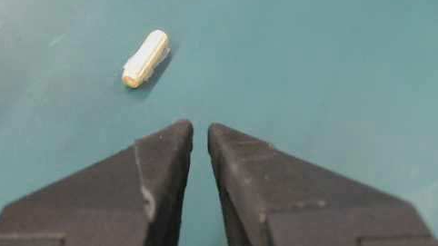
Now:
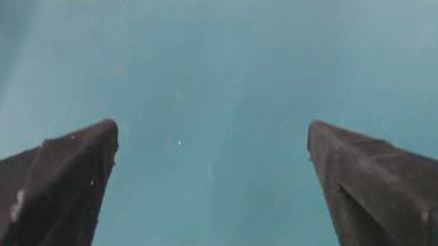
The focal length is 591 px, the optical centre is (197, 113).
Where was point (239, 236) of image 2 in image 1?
out of view
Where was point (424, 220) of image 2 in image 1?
on the gripper
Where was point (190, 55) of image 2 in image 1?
hidden
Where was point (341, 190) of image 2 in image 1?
on the gripper
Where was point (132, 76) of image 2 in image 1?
hidden
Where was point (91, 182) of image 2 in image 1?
on the gripper
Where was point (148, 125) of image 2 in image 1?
hidden
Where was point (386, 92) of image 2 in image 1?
hidden
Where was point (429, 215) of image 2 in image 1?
on the gripper
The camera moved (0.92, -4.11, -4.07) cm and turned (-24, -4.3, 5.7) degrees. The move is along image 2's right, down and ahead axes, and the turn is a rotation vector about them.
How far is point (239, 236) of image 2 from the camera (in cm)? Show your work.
Match in image 1: out of view, so can't triangulate
Depth ≈ 23.9 cm
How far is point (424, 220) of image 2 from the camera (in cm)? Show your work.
Match in image 1: it moves with the camera, so can't triangulate
Depth ≈ 8.8 cm
